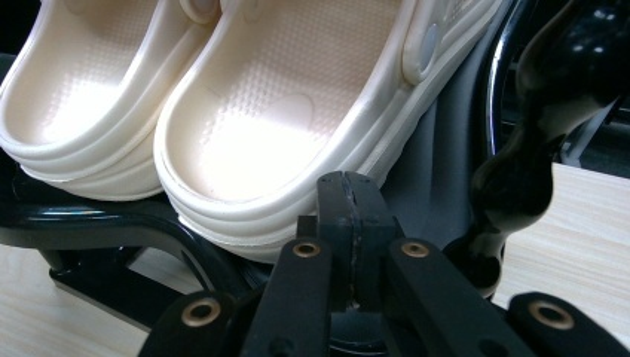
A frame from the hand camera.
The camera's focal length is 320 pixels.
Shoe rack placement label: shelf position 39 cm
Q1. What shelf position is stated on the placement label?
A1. 39 cm

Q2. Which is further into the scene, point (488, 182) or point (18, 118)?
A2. Point (18, 118).

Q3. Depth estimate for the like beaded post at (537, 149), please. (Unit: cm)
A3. About 6.3 centimeters.

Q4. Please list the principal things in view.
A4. The view contains a pair of clogs, a black rack with a bulbous post, a pale wood-grain surface and a black gripper.

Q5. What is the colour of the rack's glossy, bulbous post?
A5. Black

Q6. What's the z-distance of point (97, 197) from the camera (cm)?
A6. About 14.8 centimeters.

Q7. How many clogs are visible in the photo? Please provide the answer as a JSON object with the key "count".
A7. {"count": 2}

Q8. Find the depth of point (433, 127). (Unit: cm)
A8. About 16.0 centimeters.

